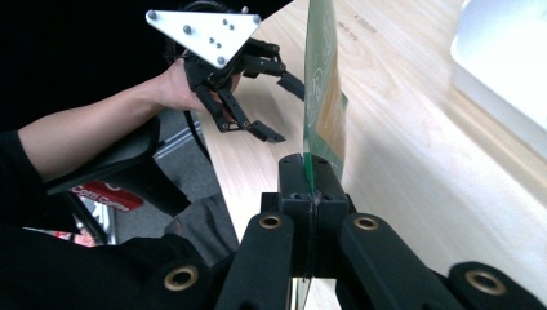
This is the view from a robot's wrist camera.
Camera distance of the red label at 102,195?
About 117 cm.
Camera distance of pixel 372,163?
About 31 cm.
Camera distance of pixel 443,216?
About 26 cm.
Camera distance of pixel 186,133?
About 145 cm.
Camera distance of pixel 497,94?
About 25 cm.
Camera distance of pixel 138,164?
About 46 cm.
